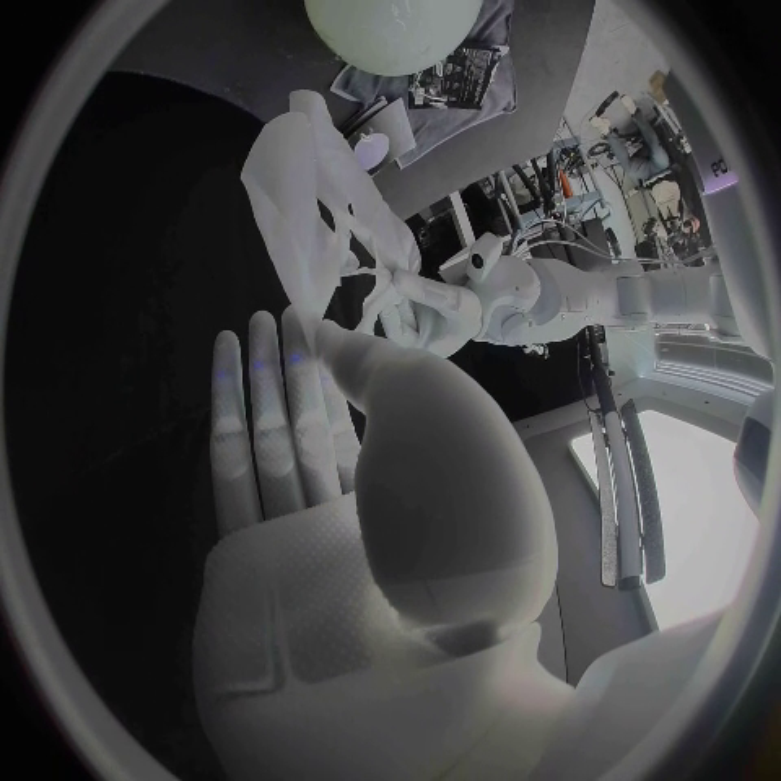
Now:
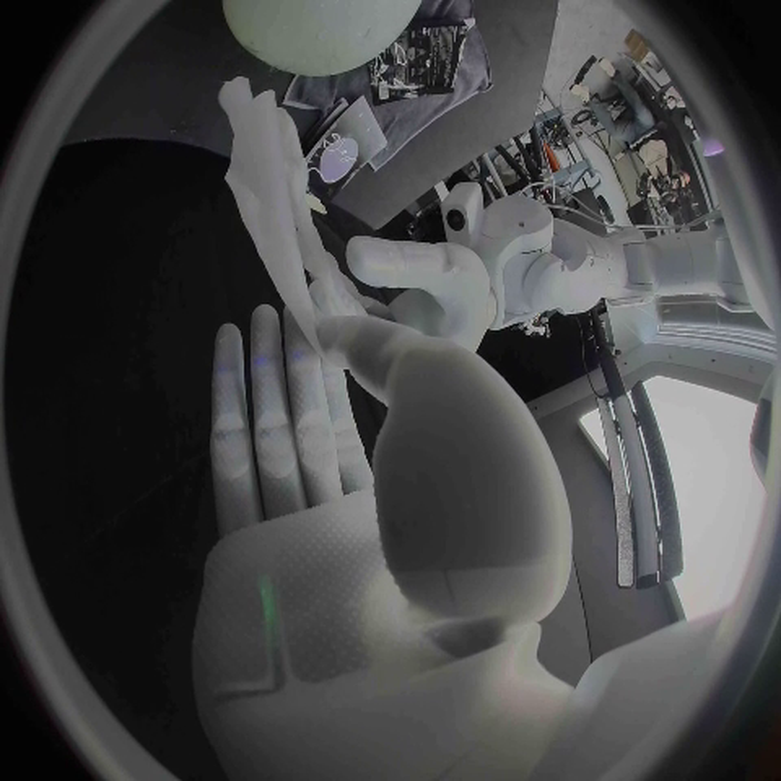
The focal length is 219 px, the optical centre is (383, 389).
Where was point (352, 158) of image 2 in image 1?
[382, 153]
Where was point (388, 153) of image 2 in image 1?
[414, 155]
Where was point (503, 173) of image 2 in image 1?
[517, 192]
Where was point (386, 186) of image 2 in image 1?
[408, 185]
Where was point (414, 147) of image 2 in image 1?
[438, 153]
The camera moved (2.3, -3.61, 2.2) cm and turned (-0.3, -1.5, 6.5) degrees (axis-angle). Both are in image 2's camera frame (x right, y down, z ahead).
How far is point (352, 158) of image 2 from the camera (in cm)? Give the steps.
In image 1: (382, 153)
Lens distortion: too large to triangulate
Depth by eye ≈ 33.2 cm
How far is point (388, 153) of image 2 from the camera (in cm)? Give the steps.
In image 1: (414, 155)
Lens distortion: too large to triangulate
Depth by eye ≈ 37.6 cm
